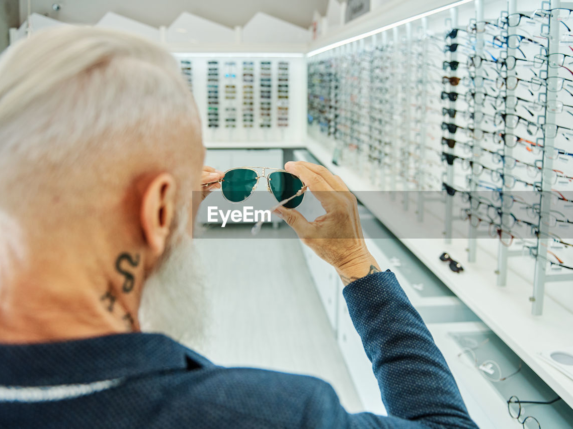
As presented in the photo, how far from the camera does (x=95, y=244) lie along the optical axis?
62 cm

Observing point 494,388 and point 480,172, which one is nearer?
point 494,388

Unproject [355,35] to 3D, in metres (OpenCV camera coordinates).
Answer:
(0.63, -1.63, 4.50)

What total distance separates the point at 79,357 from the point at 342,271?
577 millimetres

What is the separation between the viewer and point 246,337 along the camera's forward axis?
400cm

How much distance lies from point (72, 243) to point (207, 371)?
9.3 inches

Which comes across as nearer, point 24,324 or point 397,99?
point 24,324

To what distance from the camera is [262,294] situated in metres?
4.89

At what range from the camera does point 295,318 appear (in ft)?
14.4

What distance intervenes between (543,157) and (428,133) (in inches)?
68.5

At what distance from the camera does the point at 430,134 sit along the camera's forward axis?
3667mm

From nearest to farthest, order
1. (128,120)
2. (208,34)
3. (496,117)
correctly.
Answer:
1. (128,120)
2. (496,117)
3. (208,34)

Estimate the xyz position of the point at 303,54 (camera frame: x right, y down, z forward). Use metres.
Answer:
(0.27, -2.63, 8.08)

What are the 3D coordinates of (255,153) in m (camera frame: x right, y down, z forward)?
(-0.53, -1.04, 8.47)

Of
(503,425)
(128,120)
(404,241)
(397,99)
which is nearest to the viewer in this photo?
(128,120)

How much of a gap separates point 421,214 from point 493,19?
4.41 feet

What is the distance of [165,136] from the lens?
0.65m

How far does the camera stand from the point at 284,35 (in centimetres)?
871

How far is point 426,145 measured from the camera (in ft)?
12.5

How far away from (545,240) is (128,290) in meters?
1.78

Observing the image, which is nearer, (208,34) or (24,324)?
(24,324)

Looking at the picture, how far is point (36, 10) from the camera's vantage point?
26.4ft

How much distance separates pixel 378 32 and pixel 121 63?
395 cm
